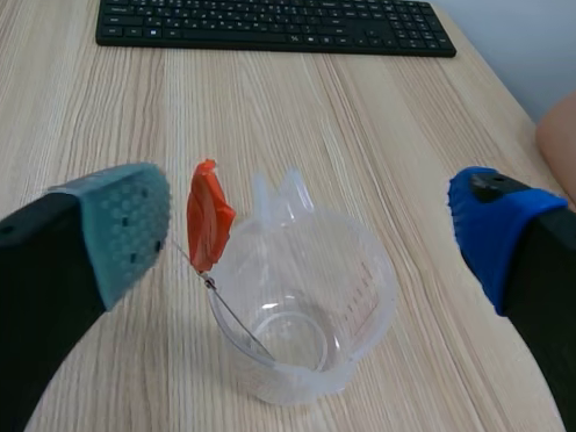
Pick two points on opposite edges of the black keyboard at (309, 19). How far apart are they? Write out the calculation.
Physical span ≈ 40.6 cm
Endpoints: (99, 12), (441, 24)
Span in pixels = √((441 - 99)² + (24 - 12)²) = 342 px
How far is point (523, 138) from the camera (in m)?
0.49
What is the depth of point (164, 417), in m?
0.25
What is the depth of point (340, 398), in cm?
27.1
